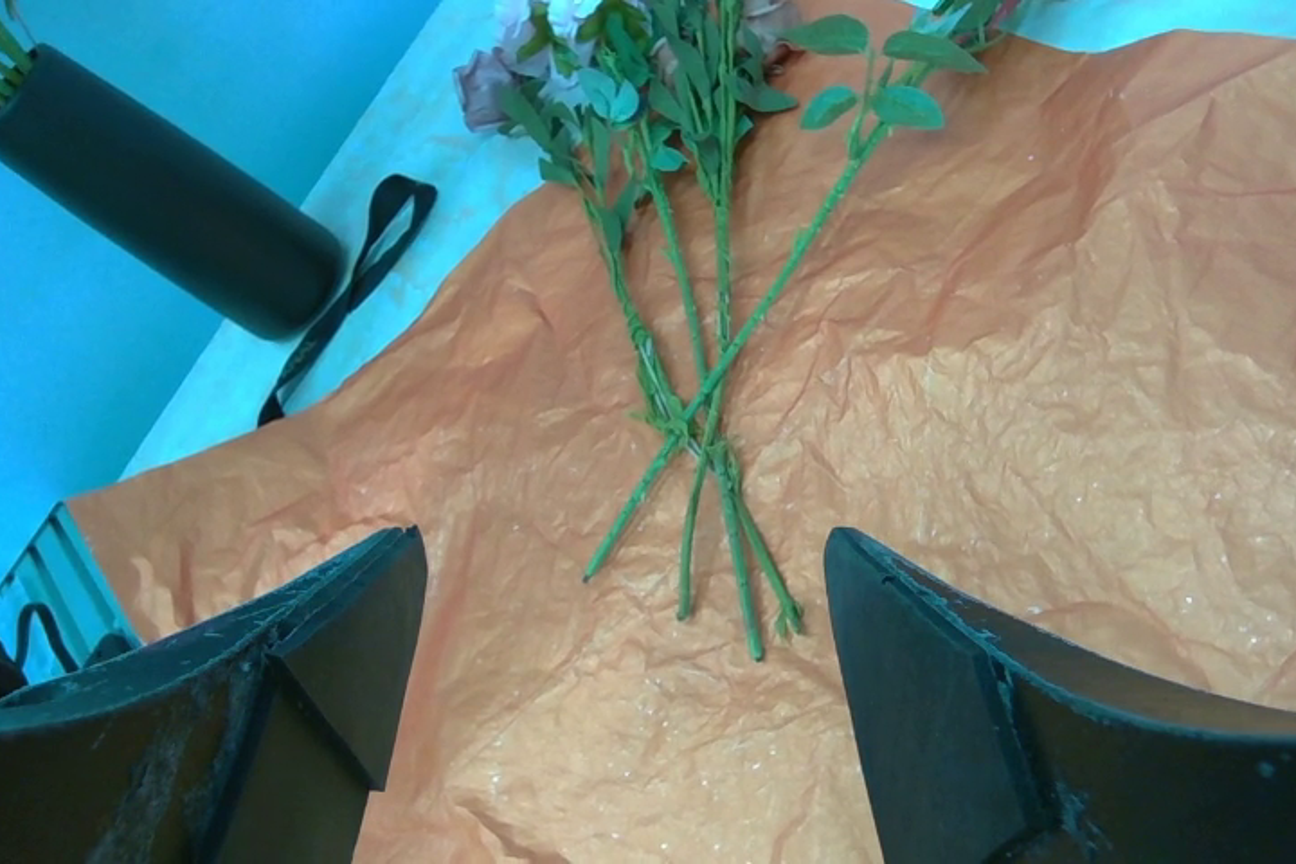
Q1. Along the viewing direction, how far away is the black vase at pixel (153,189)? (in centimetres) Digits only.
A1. 49.1

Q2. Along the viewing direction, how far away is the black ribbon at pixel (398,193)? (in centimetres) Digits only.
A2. 57.3

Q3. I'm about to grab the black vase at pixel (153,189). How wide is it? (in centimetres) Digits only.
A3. 8.6

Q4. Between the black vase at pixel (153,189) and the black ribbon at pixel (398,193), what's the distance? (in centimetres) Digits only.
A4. 15.7

